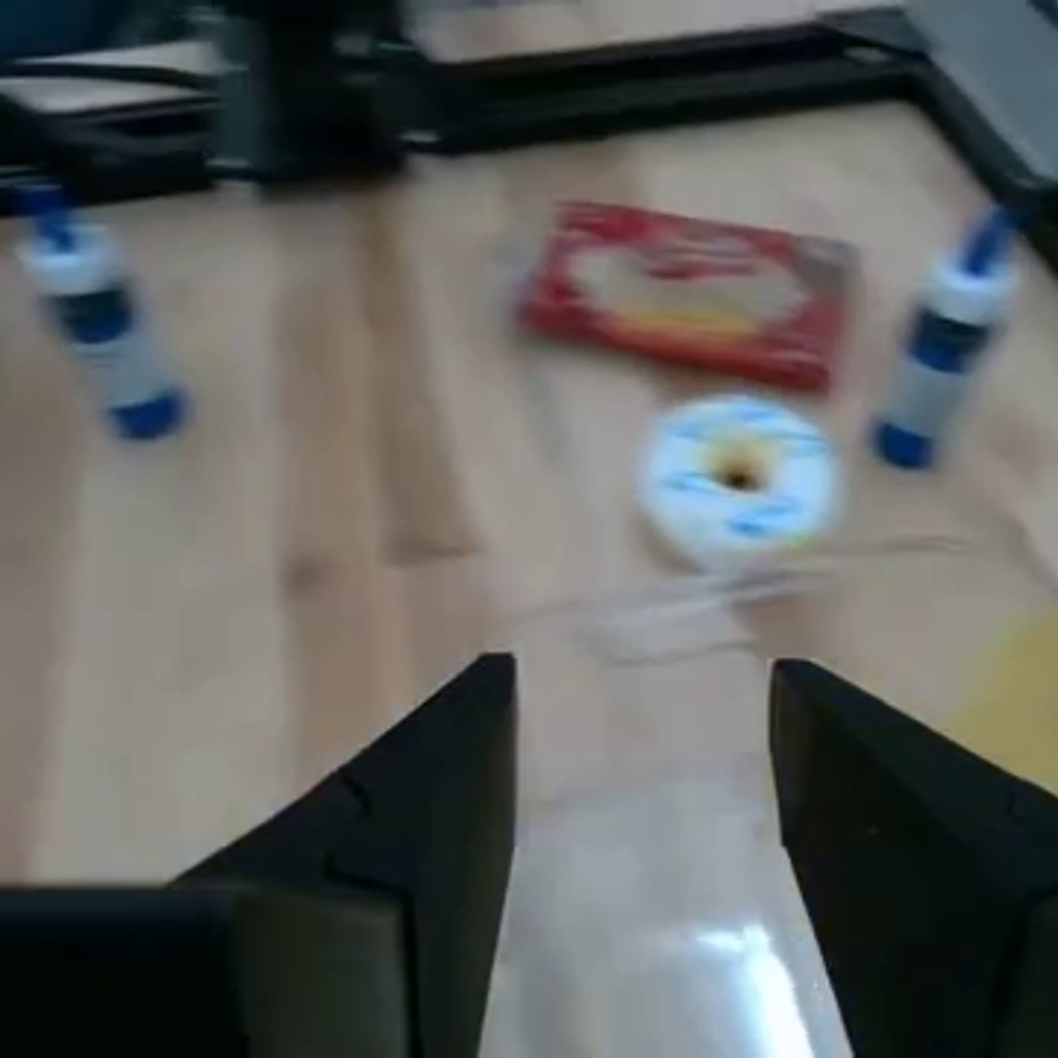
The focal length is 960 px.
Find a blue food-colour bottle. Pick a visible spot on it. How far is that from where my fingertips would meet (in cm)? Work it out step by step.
Where the fingertips would meet: at (650, 697), depth ~ 10.9 cm
Blue food-colour bottle: at (971, 292), depth ~ 35.4 cm
Forward = object depth - fingertip depth = 35.4 - 10.9 = 24.5 cm
Right of the fingertips ~ 14.3 cm
Down from the fingertips ~ -10.9 cm
Straight-line distance = sqrt(forward**2 + right**2 + down**2) = sqrt(24.5**2 + 14.3**2 + (-10.9)**2) = 30.4 cm
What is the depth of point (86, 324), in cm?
38.8
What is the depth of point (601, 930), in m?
0.309
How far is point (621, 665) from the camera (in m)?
0.368
